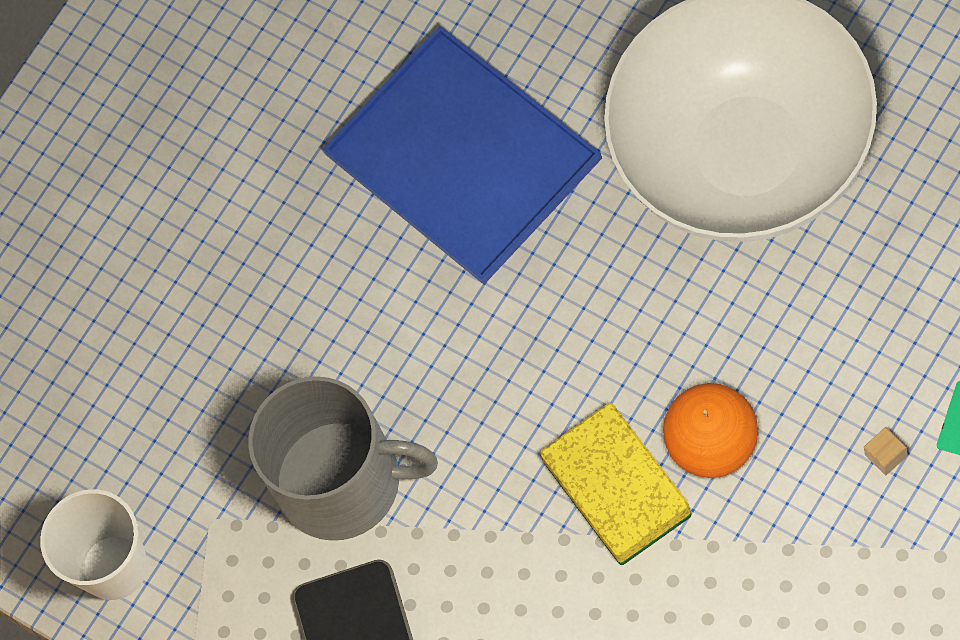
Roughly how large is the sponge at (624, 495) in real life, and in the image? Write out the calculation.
Actual size ~ 10.2 cm
Opposite edges: (574, 427), (657, 539)
Size in pixels = sqrt((657 - 574)**2 + (539 - 427)**2) = 139 px
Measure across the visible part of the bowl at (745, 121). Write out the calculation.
Actual size ~ 19.6 cm
Opposite edges: (605, 121), (875, 121)
Size in pixels = 875 - 605 = 270 px
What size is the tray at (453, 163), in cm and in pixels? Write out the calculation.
Actual size ~ 13.3 cm
Opposite edges: (407, 220), (517, 87)
Size in pixels = sqrt((517 - 407)**2 + (220 - 87)**2) = 173 px
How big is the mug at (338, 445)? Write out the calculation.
Actual size ~ 9.8 cm
Opposite edges: (279, 505), (371, 413)
Size in pixels = sqrt((371 - 279)**2 + (505 - 413)**2) = 130 px
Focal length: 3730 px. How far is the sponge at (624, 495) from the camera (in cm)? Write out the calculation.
Depth = focal length * actual size / size in pixels = 3730 * 10.2 / 139 = 273.7 cm
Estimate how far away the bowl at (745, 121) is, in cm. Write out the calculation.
Depth = focal length * actual size / size in pixels = 3730 * 19.6 / 270 = 270.8 cm
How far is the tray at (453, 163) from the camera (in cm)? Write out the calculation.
Depth = focal length * actual size / size in pixels = 3730 * 13.3 / 173 = 286.8 cm
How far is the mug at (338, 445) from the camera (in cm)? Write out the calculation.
Depth = focal length * actual size / size in pixels = 3730 * 9.8 / 130 = 281.2 cm
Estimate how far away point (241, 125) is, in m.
2.841
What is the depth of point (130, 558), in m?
2.651
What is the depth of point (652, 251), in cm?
275.4
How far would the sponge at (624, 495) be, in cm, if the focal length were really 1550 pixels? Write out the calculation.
Depth = focal length * actual size / size in pixels = 1550 * 10.2 / 139 = 113.7 cm
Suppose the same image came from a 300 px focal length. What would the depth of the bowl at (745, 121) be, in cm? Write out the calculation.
Depth = focal length * actual size / size in pixels = 300 * 19.6 / 270 = 21.8 cm
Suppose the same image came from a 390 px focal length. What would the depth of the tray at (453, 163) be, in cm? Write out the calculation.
Depth = focal length * actual size / size in pixels = 390 * 13.3 / 173 = 30.0 cm
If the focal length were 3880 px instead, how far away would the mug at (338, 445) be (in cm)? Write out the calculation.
Depth = focal length * actual size / size in pixels = 3880 * 9.8 / 130 = 292.5 cm
